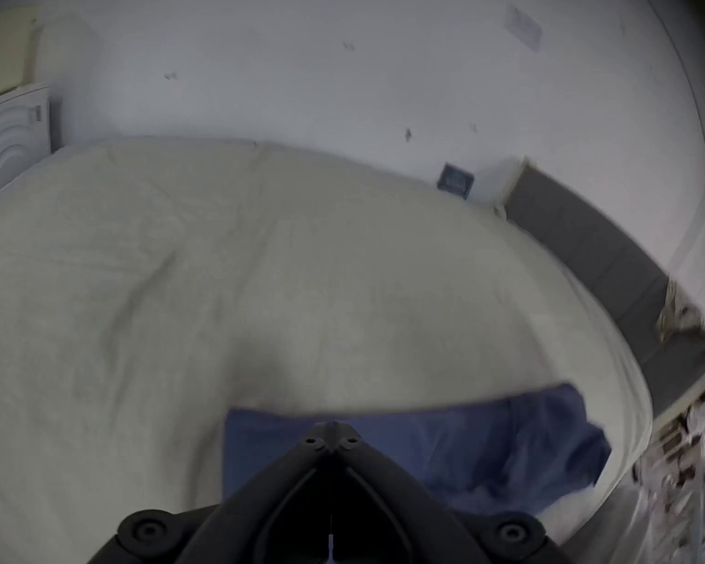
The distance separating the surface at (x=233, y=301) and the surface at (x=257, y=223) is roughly 6.7 inches.
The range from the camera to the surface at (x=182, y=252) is 11.3 inches.
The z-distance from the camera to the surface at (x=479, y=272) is 20.3 inches.
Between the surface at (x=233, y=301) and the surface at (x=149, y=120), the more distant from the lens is the surface at (x=149, y=120).
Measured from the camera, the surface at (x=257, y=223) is 15.2 inches away.
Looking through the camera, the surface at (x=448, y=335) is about 13.3 inches away.
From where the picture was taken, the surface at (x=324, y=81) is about 31.8 inches away.
